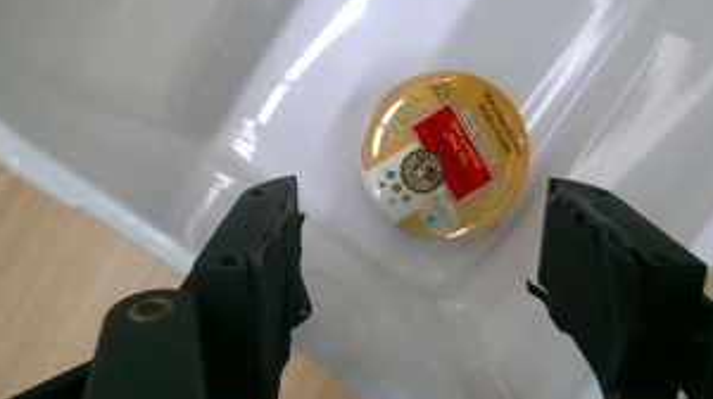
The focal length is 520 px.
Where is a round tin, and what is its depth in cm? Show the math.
Location: (445, 155)
Endpoints: (362, 154), (528, 154)
Size in pixels = 528 − 362 = 166 px
True size ≈ 6.9 cm
Distance = focal length × true size / size in pixels = 520 × 6.9 / 166 = 21.6 cm
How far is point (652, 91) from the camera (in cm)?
23.0
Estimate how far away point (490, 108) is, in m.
0.212
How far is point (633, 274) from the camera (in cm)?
7.7
